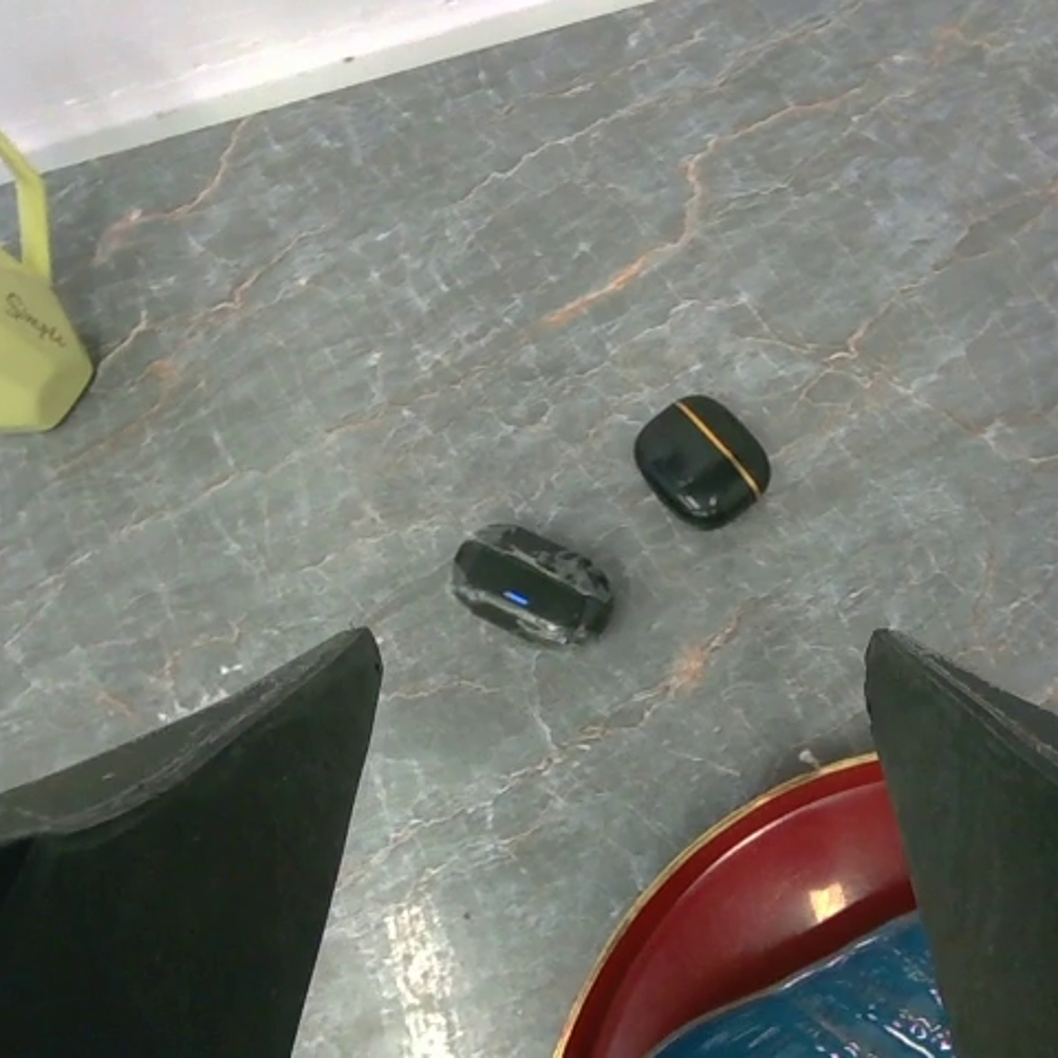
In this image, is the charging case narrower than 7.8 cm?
Yep

